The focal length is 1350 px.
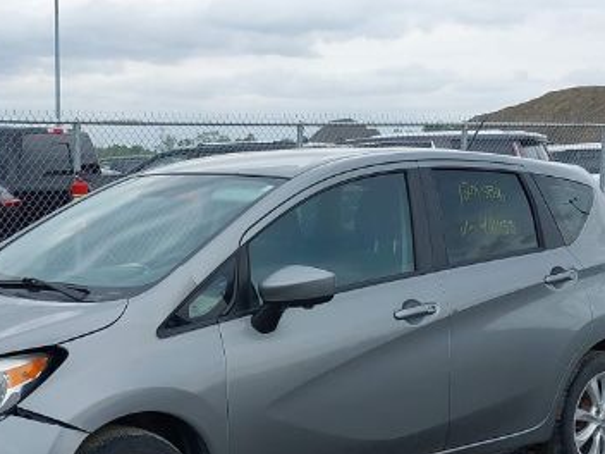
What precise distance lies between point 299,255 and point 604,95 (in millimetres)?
65712

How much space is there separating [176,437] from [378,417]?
39.0 inches

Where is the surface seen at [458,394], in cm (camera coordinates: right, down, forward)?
(68, 74, 604)

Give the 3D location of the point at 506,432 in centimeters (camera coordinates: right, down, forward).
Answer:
(94, 95, 634)

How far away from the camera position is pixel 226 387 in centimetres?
511

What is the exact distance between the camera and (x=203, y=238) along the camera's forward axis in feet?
17.8

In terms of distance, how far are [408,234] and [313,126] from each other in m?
7.12

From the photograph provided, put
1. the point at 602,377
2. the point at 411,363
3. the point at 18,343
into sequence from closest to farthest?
the point at 18,343 → the point at 411,363 → the point at 602,377

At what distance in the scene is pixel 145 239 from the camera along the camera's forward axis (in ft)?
18.5

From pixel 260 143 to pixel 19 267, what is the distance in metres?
6.73

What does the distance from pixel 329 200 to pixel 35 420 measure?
5.83ft

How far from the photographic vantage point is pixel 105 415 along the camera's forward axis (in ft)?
15.5

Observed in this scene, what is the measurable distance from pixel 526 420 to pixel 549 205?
1.10 metres

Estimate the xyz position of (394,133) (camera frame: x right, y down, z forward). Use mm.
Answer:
(1137, -1163, 17365)

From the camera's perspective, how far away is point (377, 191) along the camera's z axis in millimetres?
6053

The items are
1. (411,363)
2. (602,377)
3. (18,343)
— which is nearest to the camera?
(18,343)

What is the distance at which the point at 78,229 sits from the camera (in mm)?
6047

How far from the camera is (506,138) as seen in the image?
1617 centimetres

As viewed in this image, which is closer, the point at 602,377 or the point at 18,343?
the point at 18,343

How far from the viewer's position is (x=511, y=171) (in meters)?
6.74

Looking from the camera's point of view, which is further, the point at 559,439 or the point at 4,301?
the point at 559,439

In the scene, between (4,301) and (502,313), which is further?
(502,313)

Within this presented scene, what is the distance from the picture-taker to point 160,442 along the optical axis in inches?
194
